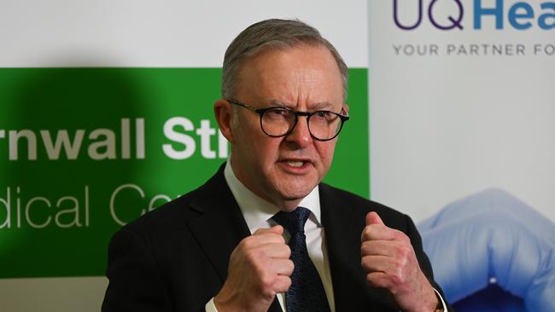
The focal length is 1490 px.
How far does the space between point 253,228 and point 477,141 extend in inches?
49.5

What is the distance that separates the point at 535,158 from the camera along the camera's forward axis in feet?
14.7

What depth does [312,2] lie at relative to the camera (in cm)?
431

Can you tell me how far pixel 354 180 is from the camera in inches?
171

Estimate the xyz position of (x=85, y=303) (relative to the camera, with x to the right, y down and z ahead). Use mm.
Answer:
(-544, 418, 4227)

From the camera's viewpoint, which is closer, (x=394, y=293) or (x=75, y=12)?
(x=394, y=293)

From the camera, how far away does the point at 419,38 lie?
4.44 m

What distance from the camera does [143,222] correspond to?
11.0 feet

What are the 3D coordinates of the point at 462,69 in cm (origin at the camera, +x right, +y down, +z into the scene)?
(55, -26, 442)

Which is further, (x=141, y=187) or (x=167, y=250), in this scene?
(x=141, y=187)

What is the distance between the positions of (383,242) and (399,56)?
4.70 feet

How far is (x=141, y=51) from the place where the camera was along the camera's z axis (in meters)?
4.20

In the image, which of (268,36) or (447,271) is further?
(447,271)

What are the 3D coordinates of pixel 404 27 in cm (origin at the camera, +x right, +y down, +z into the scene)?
(38, -38, 441)

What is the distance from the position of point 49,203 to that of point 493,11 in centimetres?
143

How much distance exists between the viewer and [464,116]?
441 centimetres

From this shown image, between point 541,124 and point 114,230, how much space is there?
4.31ft

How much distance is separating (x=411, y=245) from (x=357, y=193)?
888mm

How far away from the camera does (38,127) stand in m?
4.15

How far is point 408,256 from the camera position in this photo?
309 cm

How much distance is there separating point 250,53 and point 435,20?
54.6 inches
